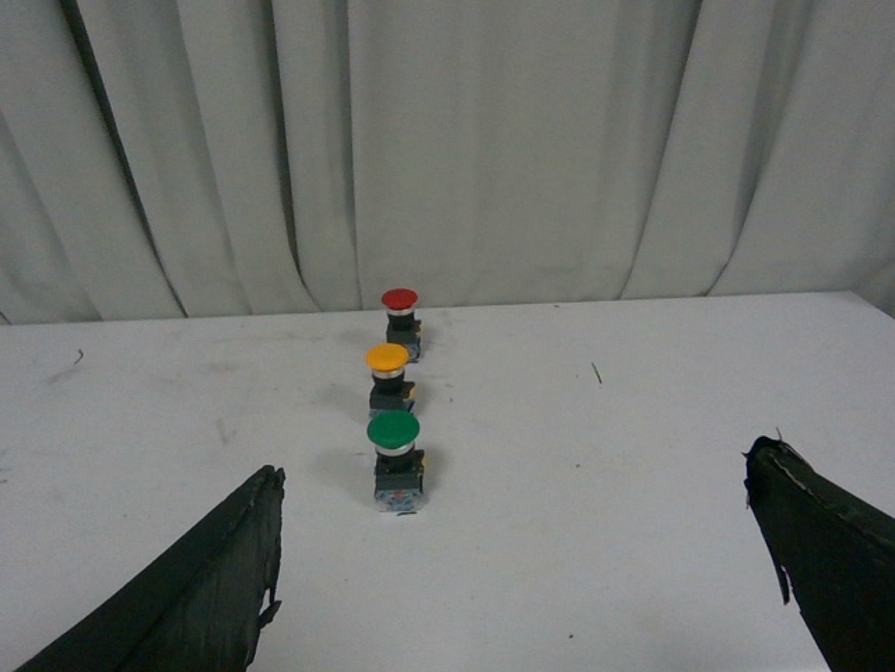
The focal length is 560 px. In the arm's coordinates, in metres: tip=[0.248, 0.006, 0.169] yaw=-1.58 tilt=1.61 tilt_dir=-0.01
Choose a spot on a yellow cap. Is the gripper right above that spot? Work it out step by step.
Yellow cap: at (386, 357)
Where the gripper would land: below the image
Error right in the image ~ -0.067 m
Error up in the image ~ 0.344 m
Image right, in the arm's axes = (cos(yaw), sin(yaw)) = (cos(-1.58), sin(-1.58)) = (-0.009, -1.000)
Image up, in the arm's axes = (-sin(yaw), cos(yaw)) = (1.000, -0.009)
Move = error right * image right + error up * image up = -0.067 * (-0.009, -1.000) + 0.344 * (1.000, -0.009) = (0.345, 0.064) m
Target = tip + move = (0.248, 0.006) + (0.345, 0.064) = (0.593, 0.070) m
Length of the move = sqrt(0.345**2 + 0.064**2) = 0.351 m
Lined up (within 0.02 m)? 0.351 >= 0.02, so no
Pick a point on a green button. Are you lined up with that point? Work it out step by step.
Green button: at (393, 430)
Where the gripper would land: below the image
Error right in the image ~ -0.052 m
Error up in the image ~ 0.247 m
Image right, in the arm's axes = (cos(yaw), sin(yaw)) = (cos(-1.58), sin(-1.58)) = (-0.009, -1.000)
Image up, in the arm's axes = (-sin(yaw), cos(yaw)) = (1.000, -0.009)
Move = error right * image right + error up * image up = -0.052 * (-0.009, -1.000) + 0.247 * (1.000, -0.009) = (0.247, 0.050) m
Target = tip + move = (0.248, 0.006) + (0.247, 0.050) = (0.495, 0.056) m
Length of the move = sqrt(0.247**2 + 0.050**2) = 0.252 m
Lined up (within 0.02 m)? 0.252 >= 0.02, so no
